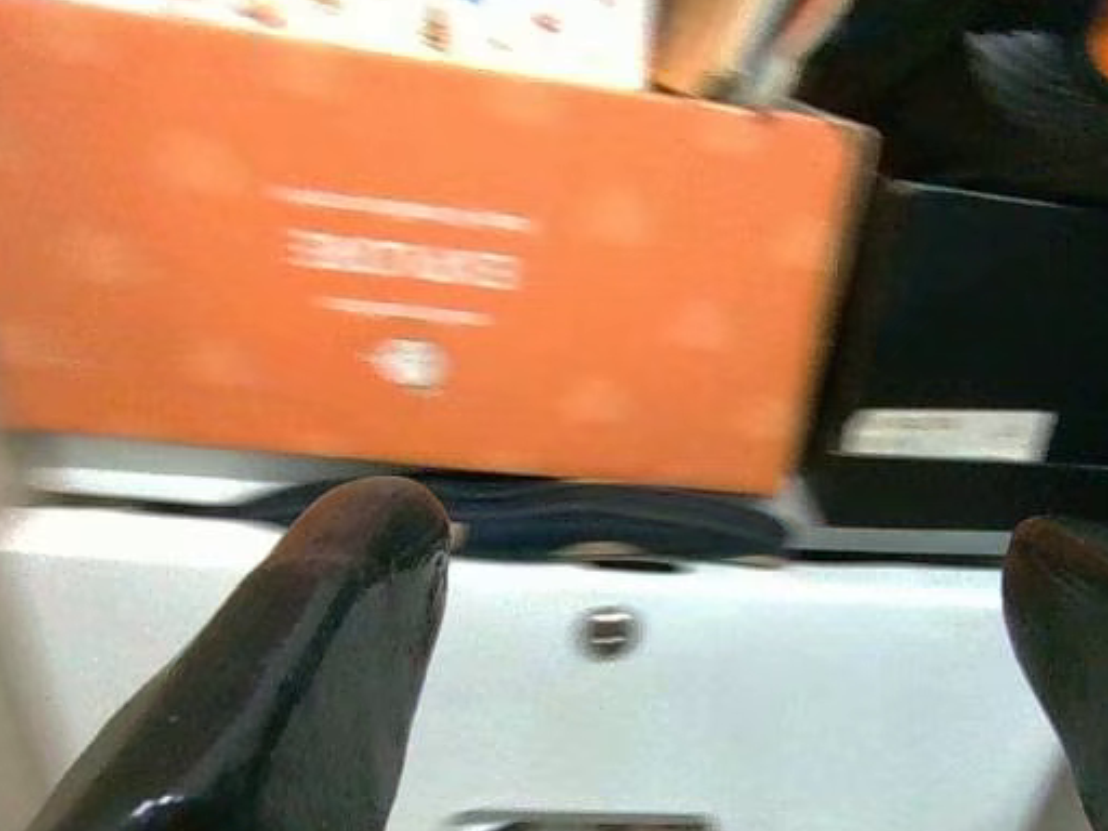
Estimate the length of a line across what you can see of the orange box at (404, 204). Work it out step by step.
Actual span: about 13.4 cm
Edges: (366, 457), (425, 67)
Apparent span = sqrt((425 - 366)^2 + (457 - 67)^2) = 394 px
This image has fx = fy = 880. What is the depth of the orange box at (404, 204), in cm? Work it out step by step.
Depth = focal length * actual span / apparent span = 880 * 13.4 / 394 = 29.9 cm
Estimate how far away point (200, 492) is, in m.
0.330
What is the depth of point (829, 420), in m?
0.312
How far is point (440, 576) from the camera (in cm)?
9.8
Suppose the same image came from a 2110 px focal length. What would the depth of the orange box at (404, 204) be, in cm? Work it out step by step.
Depth = focal length * actual span / apparent span = 2110 * 13.4 / 394 = 71.8 cm
